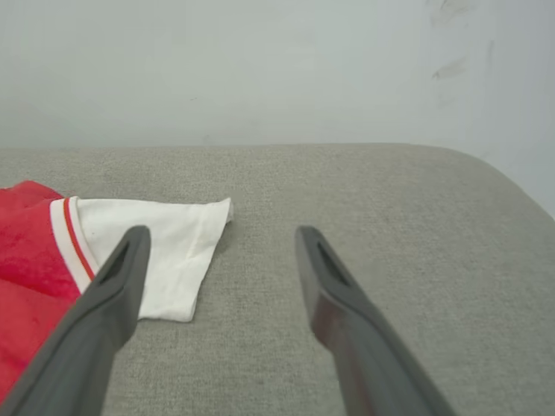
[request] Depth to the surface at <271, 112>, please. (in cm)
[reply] around 56.1 cm
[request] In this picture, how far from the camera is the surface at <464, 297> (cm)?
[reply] around 25.2 cm
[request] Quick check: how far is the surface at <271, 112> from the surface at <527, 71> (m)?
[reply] around 0.380 m
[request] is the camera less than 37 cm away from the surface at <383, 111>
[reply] nope
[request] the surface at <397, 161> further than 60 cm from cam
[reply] nope
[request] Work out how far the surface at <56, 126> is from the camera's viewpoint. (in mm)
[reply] around 519 mm
